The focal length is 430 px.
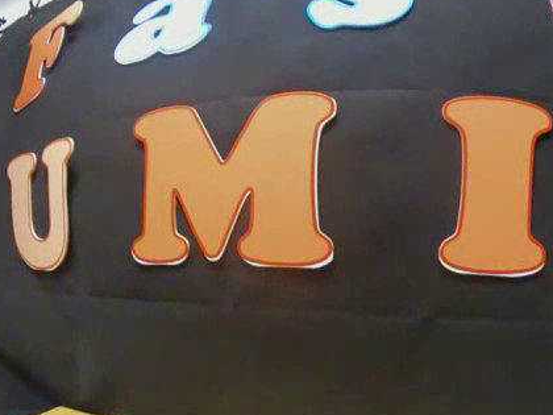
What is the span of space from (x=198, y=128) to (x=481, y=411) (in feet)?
2.193

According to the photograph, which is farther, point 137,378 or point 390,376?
point 137,378

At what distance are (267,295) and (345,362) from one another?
16.3 cm

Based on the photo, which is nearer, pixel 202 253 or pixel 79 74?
pixel 202 253

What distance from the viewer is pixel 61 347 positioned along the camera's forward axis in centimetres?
77.0

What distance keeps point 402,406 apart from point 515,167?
432 mm

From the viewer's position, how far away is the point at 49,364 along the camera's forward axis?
786 mm

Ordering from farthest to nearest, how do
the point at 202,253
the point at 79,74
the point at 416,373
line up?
the point at 79,74, the point at 202,253, the point at 416,373

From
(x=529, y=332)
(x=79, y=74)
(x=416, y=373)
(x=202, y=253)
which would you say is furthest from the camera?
(x=79, y=74)

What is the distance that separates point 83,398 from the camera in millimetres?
755

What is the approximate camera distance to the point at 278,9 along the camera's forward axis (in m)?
0.661

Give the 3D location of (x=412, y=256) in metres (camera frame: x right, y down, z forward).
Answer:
(0.184, 0.071, 0.549)

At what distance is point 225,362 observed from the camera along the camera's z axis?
2.102 ft

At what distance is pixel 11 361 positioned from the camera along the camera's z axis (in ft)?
2.745

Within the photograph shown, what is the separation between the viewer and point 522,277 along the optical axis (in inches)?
19.59

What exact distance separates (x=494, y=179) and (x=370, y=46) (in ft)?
0.954

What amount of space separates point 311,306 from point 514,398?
1.138 ft

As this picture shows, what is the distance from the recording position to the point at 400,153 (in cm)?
56.3

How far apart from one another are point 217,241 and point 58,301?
40.5 centimetres

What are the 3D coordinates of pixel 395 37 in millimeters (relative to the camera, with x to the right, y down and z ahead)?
(161, -307, 584)

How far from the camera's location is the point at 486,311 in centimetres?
51.2

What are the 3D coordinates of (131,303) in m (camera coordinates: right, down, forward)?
(-0.262, 0.176, 0.704)

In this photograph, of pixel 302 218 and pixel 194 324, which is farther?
pixel 194 324
